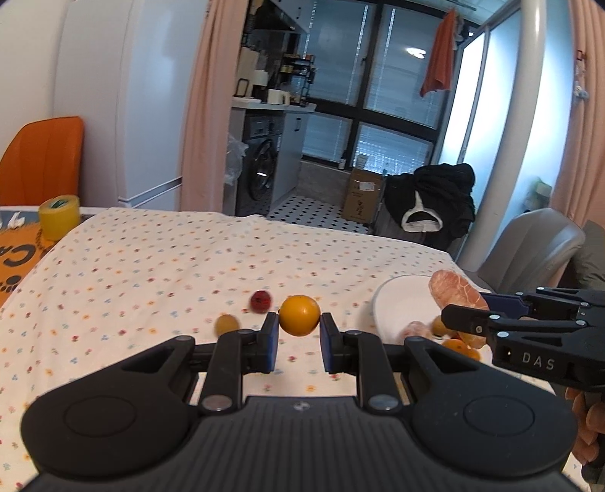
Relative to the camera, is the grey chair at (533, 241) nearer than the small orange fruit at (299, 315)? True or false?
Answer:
False
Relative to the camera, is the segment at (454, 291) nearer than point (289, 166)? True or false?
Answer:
True
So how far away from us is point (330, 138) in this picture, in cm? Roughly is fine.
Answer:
That's 269 centimeters.
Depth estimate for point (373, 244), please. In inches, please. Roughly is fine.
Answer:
Somewhere near 20 inches.
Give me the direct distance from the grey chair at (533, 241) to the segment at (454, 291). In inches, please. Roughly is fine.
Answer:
Close to 41 inches.
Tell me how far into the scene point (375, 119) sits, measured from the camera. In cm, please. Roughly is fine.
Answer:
Point (375, 119) sits about 247 centimeters away.
